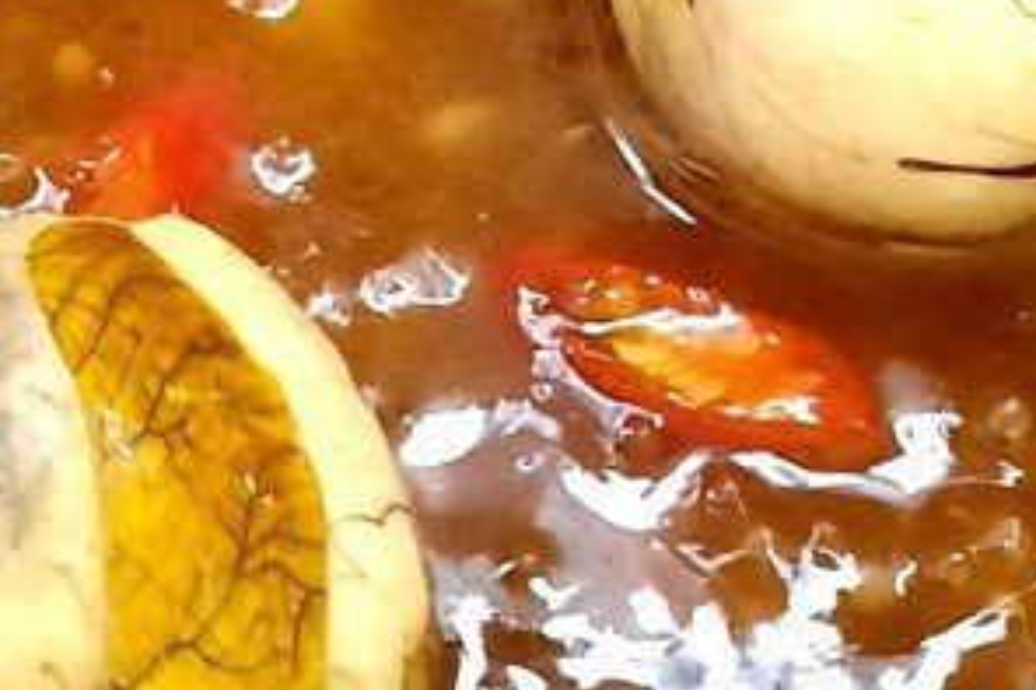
The estimated length of the sliced chili pepper at <701, 362> is 2.9 cm.
